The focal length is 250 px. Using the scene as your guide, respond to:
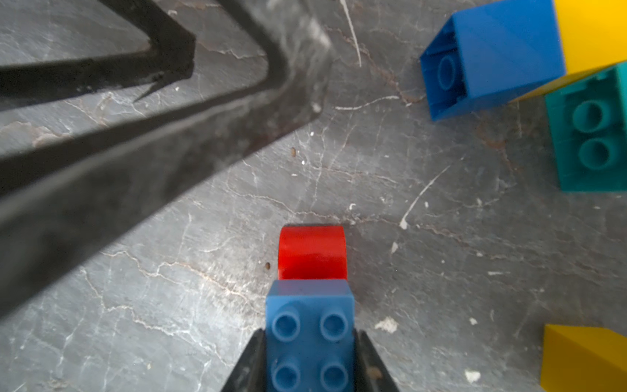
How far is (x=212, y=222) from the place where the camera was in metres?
0.130

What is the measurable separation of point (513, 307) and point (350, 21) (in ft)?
0.523

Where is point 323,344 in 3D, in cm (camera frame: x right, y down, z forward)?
(0.3, 4.6, 8.0)

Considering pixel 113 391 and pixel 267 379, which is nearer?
pixel 267 379

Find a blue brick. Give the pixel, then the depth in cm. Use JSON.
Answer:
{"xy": [310, 365], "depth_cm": 7.9}

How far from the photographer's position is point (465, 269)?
12.6cm

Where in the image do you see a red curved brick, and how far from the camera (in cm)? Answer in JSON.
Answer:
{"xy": [312, 253], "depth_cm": 10.9}

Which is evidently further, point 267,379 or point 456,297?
point 456,297

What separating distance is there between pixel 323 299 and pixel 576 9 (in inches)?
5.37

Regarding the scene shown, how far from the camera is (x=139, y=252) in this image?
0.132m

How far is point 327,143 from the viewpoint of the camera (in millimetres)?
127

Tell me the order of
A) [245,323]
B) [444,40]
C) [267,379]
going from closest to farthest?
[267,379] → [444,40] → [245,323]

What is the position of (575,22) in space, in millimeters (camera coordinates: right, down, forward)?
(98, -60, 93)

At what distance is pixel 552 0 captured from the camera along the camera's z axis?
94mm

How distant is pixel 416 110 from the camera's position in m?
0.125

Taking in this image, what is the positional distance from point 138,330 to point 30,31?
157 mm

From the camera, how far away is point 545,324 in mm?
126

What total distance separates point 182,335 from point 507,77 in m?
0.186

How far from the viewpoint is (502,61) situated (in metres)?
0.094
